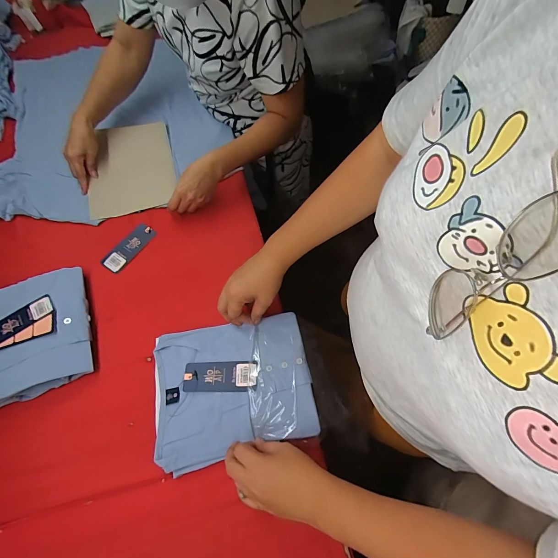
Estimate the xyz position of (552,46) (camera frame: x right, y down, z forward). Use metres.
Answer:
(0.148, -0.126, 0.165)

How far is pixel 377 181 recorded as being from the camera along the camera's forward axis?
411mm

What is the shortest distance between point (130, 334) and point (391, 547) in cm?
49.5

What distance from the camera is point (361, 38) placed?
1065mm

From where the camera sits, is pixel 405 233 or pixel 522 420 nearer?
pixel 522 420

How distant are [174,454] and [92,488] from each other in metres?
0.138

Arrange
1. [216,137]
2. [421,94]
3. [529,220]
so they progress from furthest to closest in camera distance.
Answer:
[216,137]
[421,94]
[529,220]

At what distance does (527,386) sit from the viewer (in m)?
0.172

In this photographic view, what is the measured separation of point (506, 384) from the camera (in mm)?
182

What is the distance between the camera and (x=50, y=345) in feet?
1.688

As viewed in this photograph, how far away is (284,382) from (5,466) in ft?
1.519

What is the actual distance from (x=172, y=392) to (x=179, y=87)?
77.2 cm

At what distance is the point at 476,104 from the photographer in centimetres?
20.3

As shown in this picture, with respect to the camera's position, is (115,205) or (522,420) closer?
(522,420)

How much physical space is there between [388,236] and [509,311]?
10.9cm

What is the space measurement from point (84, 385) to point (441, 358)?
56.3 cm

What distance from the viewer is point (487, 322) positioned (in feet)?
0.649

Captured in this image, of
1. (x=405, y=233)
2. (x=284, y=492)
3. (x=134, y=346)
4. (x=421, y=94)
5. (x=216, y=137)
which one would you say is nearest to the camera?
(x=405, y=233)

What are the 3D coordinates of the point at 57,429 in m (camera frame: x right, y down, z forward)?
(-0.368, 0.251, 0.507)

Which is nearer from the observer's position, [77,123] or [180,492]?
[180,492]

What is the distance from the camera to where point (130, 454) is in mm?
490

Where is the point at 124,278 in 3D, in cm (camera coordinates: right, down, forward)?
(-30.8, -0.1, 61.1)

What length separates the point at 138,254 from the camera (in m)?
0.639
